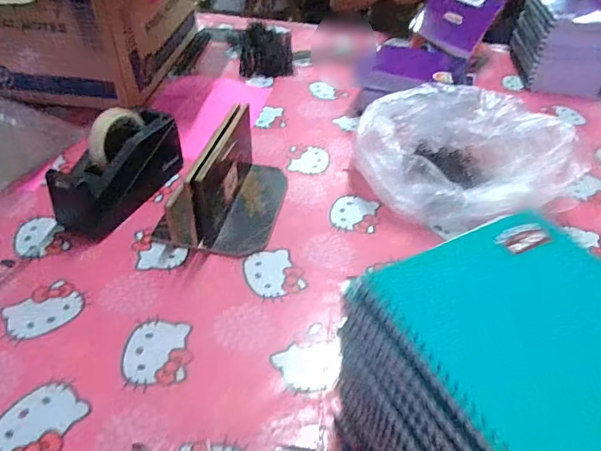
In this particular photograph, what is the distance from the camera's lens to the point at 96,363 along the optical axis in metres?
0.486

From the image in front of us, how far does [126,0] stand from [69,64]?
0.531 feet

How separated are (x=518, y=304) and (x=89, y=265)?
513 mm

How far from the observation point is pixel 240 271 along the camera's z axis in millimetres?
588

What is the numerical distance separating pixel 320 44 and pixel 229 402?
3.040 ft

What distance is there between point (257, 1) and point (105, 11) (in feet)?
6.436

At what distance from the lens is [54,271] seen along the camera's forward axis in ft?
1.913

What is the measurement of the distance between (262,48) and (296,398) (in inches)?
34.27

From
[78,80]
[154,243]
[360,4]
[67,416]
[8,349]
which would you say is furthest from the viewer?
[360,4]

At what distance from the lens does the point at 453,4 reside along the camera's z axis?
106.4 centimetres

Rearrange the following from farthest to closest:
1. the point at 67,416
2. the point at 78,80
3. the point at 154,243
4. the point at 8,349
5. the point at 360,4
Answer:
the point at 360,4
the point at 78,80
the point at 154,243
the point at 8,349
the point at 67,416

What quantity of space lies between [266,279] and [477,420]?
1.282ft

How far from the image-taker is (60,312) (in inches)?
21.07

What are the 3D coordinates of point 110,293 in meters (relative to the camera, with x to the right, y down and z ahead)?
(-0.234, 0.083, 0.556)

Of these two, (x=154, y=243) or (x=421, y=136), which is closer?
(x=154, y=243)

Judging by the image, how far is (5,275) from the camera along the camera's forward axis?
0.577 m

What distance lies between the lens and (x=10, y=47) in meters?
0.830

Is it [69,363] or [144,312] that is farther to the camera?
[144,312]

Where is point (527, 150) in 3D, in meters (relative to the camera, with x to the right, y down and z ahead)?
(0.351, -0.116, 0.696)

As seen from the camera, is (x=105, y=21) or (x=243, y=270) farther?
(x=105, y=21)

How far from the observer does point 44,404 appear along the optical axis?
1.491ft

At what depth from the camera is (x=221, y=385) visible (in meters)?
0.474

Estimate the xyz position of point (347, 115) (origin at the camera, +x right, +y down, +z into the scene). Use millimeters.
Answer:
(93, -216, 885)
